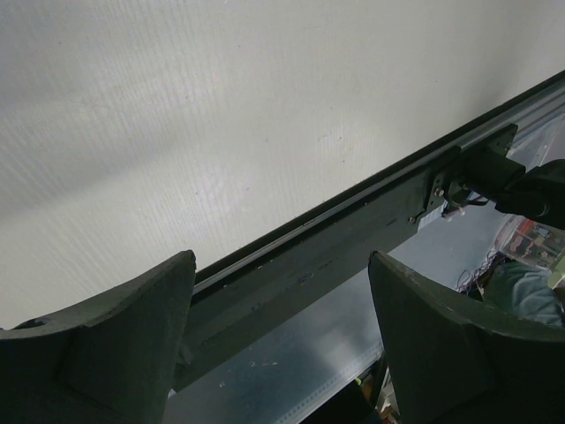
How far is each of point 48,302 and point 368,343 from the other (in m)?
0.63

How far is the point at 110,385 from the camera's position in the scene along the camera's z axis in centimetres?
7.7

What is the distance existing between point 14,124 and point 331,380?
71.7 centimetres

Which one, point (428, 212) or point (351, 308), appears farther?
point (351, 308)

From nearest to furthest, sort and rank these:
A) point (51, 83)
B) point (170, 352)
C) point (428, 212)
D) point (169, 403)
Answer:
point (170, 352)
point (51, 83)
point (169, 403)
point (428, 212)

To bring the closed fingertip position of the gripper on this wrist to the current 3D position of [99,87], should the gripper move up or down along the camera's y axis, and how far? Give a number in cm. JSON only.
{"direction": "up", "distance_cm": 8.8}

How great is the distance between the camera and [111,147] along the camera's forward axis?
20.8cm

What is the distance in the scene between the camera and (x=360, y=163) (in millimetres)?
364

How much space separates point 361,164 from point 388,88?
0.08 metres

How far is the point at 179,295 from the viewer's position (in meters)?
0.13

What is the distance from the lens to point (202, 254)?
30.5cm

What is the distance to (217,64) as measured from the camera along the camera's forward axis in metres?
0.22

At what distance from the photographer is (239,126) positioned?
253mm

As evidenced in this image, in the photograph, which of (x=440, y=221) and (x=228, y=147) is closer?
(x=228, y=147)

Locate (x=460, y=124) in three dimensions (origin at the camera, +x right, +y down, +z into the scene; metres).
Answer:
(0.226, -0.120, 0.443)

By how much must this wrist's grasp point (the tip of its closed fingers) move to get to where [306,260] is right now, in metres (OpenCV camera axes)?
(0.027, 0.032, 0.253)

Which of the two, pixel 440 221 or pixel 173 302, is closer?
pixel 173 302

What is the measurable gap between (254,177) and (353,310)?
0.37 metres

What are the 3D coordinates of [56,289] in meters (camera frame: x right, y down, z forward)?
(-0.160, 0.050, 0.240)

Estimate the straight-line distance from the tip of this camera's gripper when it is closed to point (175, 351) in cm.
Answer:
5.5

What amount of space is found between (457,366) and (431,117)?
376 mm

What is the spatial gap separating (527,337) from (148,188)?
22.9 cm

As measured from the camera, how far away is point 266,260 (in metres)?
0.36

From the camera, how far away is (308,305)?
18.32 inches

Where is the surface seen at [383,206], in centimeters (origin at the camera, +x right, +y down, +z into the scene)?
(12.5, -1.4, 43.8)

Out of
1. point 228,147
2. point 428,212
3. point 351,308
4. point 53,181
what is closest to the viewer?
point 53,181

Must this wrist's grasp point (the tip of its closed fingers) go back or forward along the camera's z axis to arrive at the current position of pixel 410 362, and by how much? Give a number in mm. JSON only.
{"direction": "back", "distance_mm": 48}
